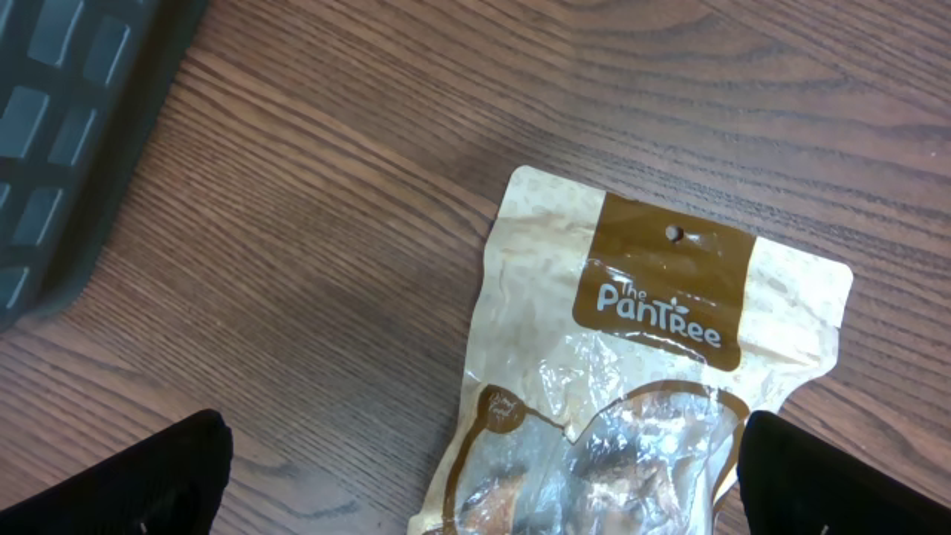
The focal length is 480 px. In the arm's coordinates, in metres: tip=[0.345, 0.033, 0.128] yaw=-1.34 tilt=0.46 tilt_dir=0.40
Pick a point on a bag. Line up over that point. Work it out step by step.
Bag: pixel (653, 370)
Spot straight below the gripper: (497, 344)
Offset right in the picture ≈ 0.064 m
Offset up in the picture ≈ -0.008 m
Picture right, in the arm's axes = (cos(yaw), sin(yaw)) = (cos(-1.34), sin(-1.34)) = (0.229, -0.973)
Picture up, in the arm's axes = (-sin(yaw), cos(yaw)) = (0.973, 0.229)
Move = offset right × picture right + offset up × picture up = 0.064 × (0.229, -0.973) + (-0.008) × (0.973, 0.229) = (0.007, -0.064) m
Goal = tip + move = (0.345, 0.033) + (0.007, -0.064) = (0.352, -0.031) m
Distance to move = √(0.007² + (-0.064)²) = 0.064 m
Lined up already (within 0.02 m)? 0.064 ≥ 0.02, so no
